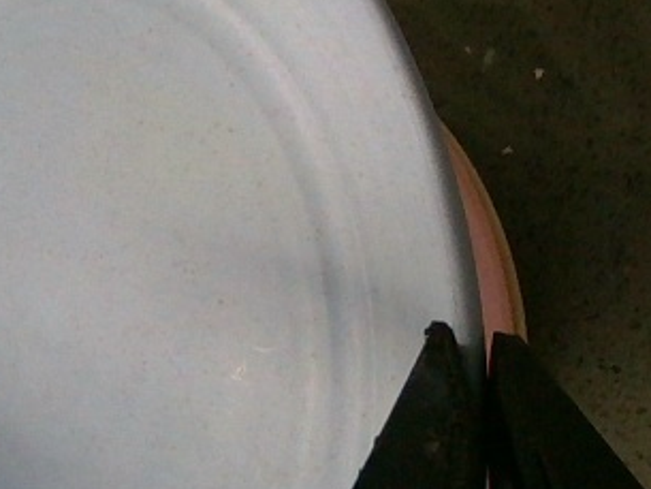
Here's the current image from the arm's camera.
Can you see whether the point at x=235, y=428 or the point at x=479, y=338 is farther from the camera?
the point at x=235, y=428

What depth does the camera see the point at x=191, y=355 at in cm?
14.6 centimeters

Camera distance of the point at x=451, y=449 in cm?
8.0 centimeters

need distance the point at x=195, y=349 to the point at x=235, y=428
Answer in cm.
1.5 centimeters

